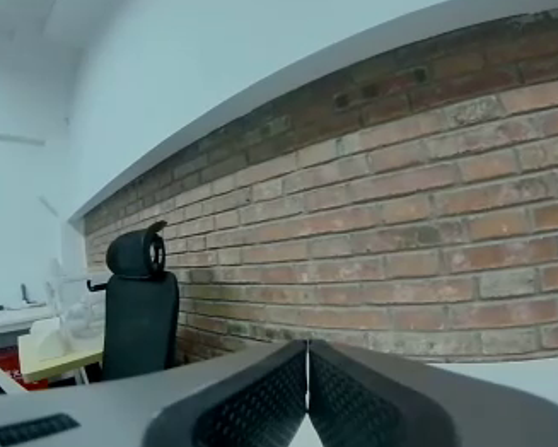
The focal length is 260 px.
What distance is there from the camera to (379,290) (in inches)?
20.62

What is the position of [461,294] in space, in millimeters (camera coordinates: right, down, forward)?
(352, 141, 420)

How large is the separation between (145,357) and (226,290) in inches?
12.24

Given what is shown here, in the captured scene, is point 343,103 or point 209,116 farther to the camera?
point 209,116

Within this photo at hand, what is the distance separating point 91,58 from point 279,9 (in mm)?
1954

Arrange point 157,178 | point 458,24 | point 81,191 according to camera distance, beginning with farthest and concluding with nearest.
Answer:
1. point 81,191
2. point 157,178
3. point 458,24

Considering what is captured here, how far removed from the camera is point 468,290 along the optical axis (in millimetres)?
412

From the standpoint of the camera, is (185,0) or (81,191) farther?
(81,191)

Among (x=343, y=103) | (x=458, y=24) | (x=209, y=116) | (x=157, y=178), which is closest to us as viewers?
(x=458, y=24)

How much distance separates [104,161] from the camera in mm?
1161

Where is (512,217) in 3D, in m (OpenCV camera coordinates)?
(0.426, -0.010, 0.362)

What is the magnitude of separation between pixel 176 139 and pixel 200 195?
0.685ft

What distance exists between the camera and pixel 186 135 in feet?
2.602

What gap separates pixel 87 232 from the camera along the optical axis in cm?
189.5

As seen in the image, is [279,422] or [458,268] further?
[458,268]

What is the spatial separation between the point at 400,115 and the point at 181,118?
0.611m

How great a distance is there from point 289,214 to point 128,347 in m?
0.638

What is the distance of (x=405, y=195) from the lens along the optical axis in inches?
19.42

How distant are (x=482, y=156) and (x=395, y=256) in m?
0.269

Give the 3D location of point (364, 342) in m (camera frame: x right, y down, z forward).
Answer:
(0.192, 0.276, 0.543)

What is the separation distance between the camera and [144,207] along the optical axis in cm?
119.2

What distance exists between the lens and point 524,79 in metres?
0.328

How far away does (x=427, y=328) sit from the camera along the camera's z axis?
458 millimetres
